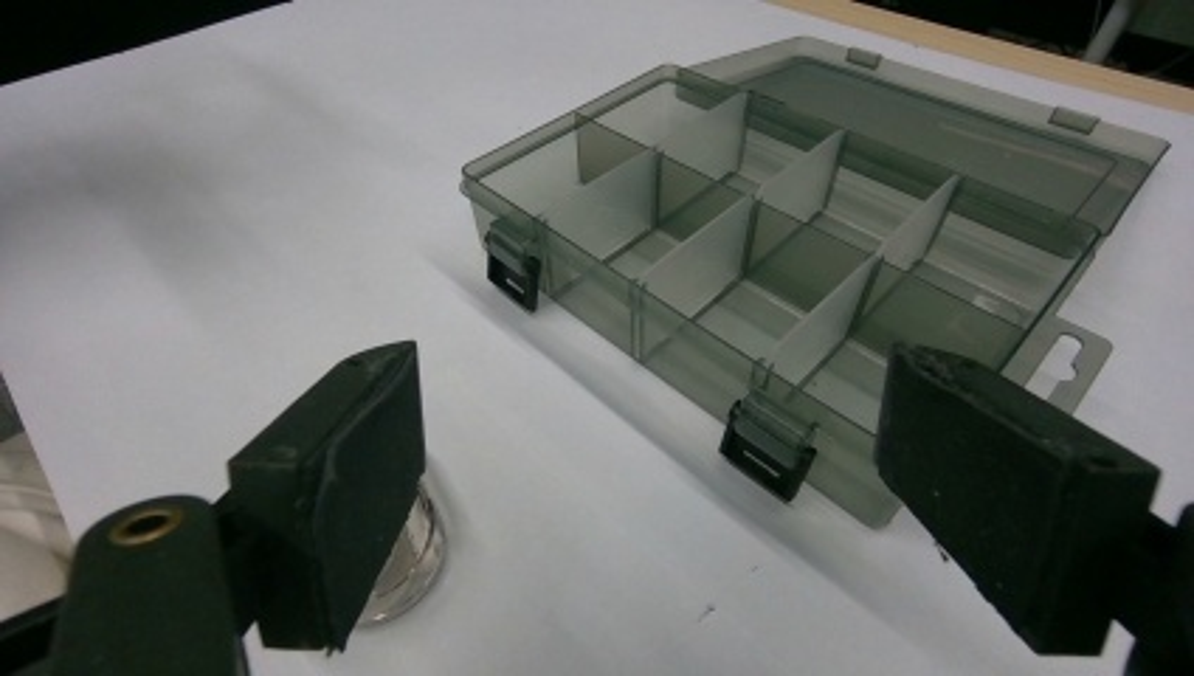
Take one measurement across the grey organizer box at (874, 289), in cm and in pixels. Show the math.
Real span ≈ 22.6 cm
Edge pixels: (464, 172), (1106, 356)
Apparent span = √((1106 - 464)² + (356 - 172)²) = 668 px
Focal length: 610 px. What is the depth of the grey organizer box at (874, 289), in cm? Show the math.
Distance = focal length · real span / apparent span = 610 · 22.6 / 668 = 20.6 cm
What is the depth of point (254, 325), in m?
0.249
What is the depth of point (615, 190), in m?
0.243
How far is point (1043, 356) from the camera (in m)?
0.177
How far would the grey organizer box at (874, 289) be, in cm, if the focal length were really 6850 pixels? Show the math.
Distance = focal length · real span / apparent span = 6850 · 22.6 / 668 = 231.8 cm
